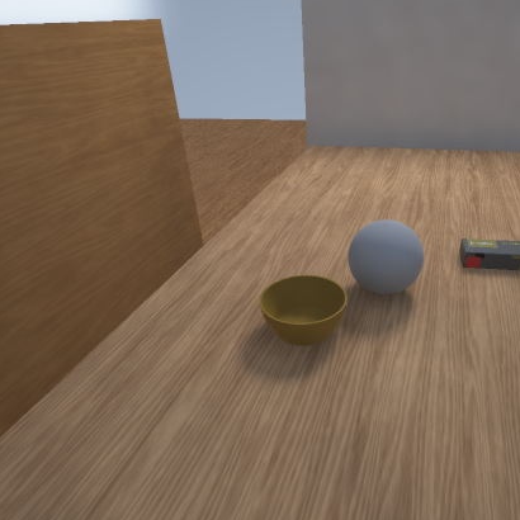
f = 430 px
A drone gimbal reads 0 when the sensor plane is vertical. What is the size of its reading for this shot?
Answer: 28 degrees
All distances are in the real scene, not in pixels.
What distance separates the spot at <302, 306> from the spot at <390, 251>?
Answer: 9 cm
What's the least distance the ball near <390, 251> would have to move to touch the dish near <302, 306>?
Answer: 2 cm
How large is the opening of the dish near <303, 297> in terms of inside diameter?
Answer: 7 cm
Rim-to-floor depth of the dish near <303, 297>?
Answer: 3 cm
